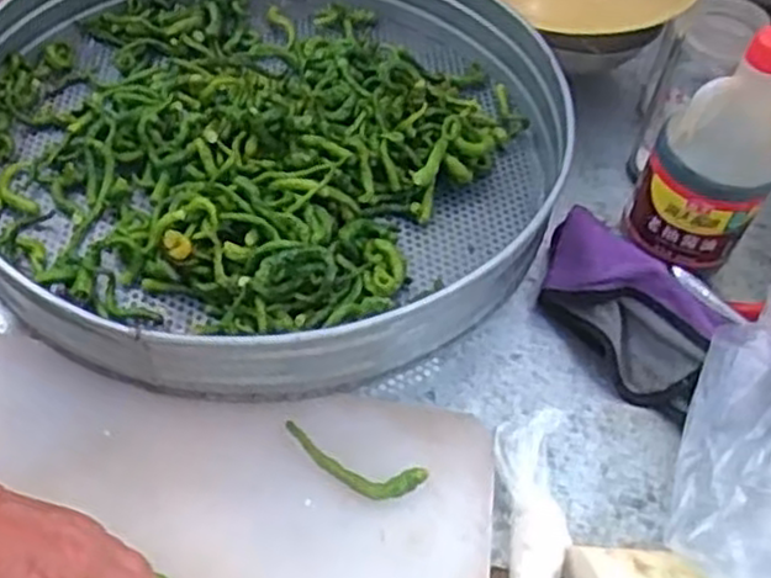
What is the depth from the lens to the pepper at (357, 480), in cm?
55.4
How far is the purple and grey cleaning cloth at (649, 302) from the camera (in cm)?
64.6
